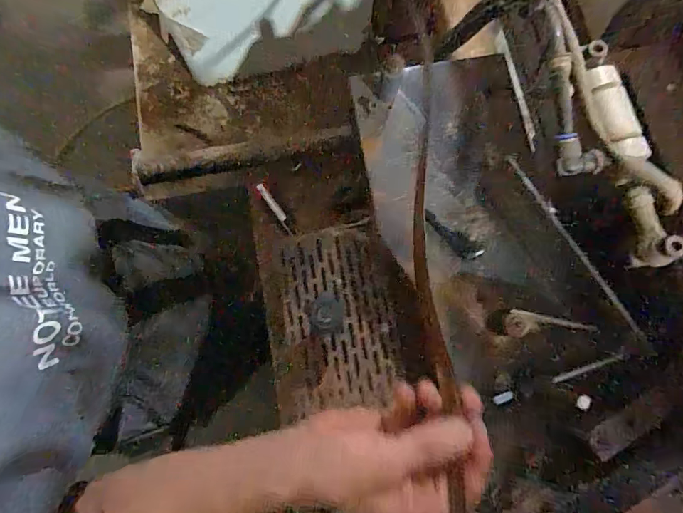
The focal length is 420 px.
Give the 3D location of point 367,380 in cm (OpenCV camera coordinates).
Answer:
(2.8, 14.0, 48.5)

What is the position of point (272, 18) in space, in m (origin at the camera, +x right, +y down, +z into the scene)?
(-0.115, -0.393, 0.660)

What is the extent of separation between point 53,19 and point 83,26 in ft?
0.304

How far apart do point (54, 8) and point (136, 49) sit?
769 mm

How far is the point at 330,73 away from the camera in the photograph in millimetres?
787

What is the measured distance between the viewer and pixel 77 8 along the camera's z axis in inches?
50.09

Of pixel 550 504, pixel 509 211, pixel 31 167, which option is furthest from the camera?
pixel 509 211

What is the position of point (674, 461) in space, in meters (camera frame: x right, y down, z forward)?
(0.261, 0.160, 0.357)

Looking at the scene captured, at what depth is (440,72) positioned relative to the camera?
19.32 inches

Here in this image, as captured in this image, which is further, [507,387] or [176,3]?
[176,3]

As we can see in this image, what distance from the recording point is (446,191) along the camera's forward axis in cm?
47.2

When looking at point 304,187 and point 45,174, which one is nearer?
point 45,174

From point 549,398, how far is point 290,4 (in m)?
0.644

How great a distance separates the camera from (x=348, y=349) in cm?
49.5

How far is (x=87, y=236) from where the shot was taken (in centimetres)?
36.4

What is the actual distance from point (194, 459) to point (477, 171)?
1.309 ft

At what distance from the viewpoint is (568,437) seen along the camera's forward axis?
1.303 ft

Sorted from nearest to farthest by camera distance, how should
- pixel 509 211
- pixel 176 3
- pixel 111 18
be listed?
pixel 509 211 < pixel 176 3 < pixel 111 18

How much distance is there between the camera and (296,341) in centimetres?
49.6

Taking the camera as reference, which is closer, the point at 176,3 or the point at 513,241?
the point at 513,241

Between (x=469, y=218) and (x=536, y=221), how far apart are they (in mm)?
65

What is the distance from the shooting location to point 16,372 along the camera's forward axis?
240mm

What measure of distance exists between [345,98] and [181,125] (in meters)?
0.333
